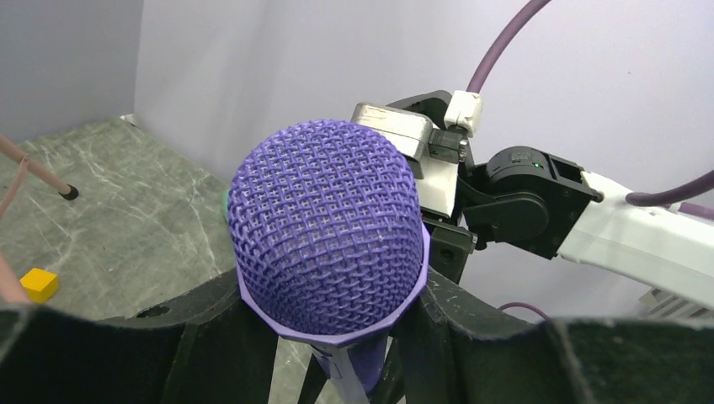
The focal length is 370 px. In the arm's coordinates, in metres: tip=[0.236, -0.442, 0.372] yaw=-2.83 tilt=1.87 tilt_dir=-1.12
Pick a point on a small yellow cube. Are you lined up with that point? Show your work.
Small yellow cube: at (40, 282)
Spot straight below the gripper: below the image
Gap right in the image ≈ -0.237 m
Gap up in the image ≈ 0.169 m
Image right, in the arm's axes = (cos(yaw), sin(yaw)) = (cos(-2.83), sin(-2.83)) = (-0.952, -0.307)
Image up, in the arm's axes = (-sin(yaw), cos(yaw)) = (0.307, -0.952)
Move = gap right × image right + gap up × image up = -0.237 × (-0.952, -0.307) + 0.169 × (0.307, -0.952) = (0.278, -0.088) m
Goal = tip + move = (0.236, -0.442) + (0.278, -0.088) = (0.514, -0.530) m
Distance to move = √(0.278² + (-0.088)²) = 0.292 m
Lined up (within 0.02 m)? 0.292 ≥ 0.02, so no
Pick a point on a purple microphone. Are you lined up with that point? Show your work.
Purple microphone: at (331, 236)
Spot straight below the gripper: below the image
Gap right in the image ≈ -0.019 m
Gap up in the image ≈ -0.059 m (measured in the arm's xy plane; from this camera angle, the point appears above the landing spot)
Image right, in the arm's axes = (cos(yaw), sin(yaw)) = (cos(-2.83), sin(-2.83)) = (-0.952, -0.307)
Image up, in the arm's axes = (-sin(yaw), cos(yaw)) = (0.307, -0.952)
Move = gap right × image right + gap up × image up = -0.019 × (-0.952, -0.307) + (-0.059) × (0.307, -0.952) = (0.000, 0.062) m
Goal = tip + move = (0.236, -0.442) + (0.000, 0.062) = (0.236, -0.380) m
Distance to move = √(0.000² + 0.062²) = 0.062 m
Lined up (within 0.02 m)? 0.062 ≥ 0.02, so no
